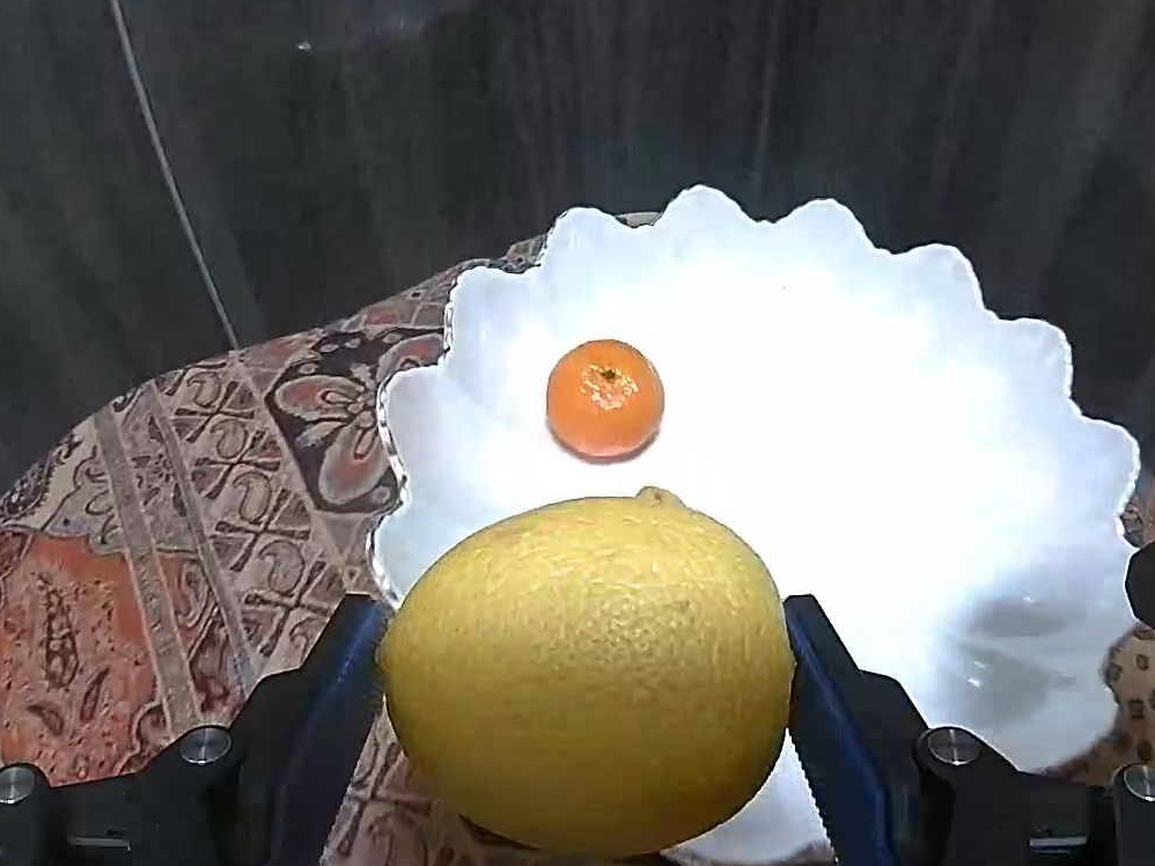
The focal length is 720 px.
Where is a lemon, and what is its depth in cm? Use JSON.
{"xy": [588, 668], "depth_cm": 8.3}
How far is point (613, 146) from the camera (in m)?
0.481
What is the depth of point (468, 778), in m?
0.084
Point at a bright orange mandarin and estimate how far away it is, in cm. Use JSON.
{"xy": [601, 391], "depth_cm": 27.2}
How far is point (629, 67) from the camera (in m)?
0.440
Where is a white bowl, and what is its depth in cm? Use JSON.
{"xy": [897, 443], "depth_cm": 29.1}
